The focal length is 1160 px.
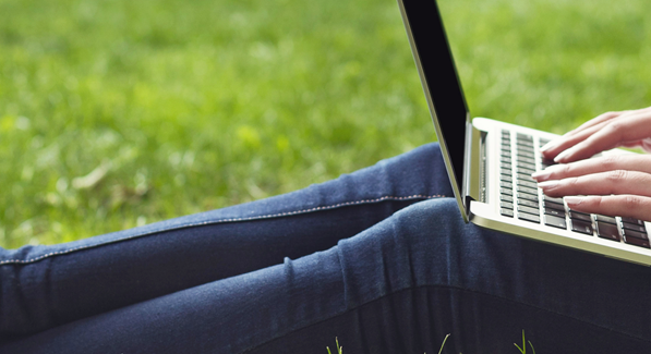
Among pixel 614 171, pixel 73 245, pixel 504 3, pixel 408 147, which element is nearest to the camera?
pixel 614 171

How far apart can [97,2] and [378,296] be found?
19.8ft

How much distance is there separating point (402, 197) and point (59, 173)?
2056 mm

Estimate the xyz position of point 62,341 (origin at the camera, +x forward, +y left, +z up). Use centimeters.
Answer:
(183, 41, -26)

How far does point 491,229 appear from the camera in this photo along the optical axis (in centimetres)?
167

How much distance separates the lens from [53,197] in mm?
3587

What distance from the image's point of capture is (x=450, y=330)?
1702 mm

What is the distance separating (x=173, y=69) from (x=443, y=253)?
151 inches

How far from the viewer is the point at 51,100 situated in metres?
4.71

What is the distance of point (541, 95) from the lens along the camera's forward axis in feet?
15.3

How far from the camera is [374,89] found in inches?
191

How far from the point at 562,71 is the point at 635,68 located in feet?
1.07

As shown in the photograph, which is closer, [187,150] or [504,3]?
[187,150]

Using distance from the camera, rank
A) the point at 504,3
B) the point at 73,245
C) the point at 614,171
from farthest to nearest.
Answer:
the point at 504,3, the point at 73,245, the point at 614,171

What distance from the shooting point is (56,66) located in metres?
5.43

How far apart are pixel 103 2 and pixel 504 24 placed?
2660 millimetres

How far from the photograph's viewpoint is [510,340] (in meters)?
1.68

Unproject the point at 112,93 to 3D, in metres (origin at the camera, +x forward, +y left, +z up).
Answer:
(4.83, 0.88, 0.35)

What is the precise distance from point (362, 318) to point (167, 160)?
2.33 metres

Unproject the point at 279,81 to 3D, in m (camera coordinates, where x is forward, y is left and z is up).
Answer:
(5.05, 0.20, 0.42)

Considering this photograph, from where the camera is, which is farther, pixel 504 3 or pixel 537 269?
pixel 504 3

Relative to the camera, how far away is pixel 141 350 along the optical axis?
1.77 m

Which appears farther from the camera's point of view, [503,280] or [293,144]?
[293,144]
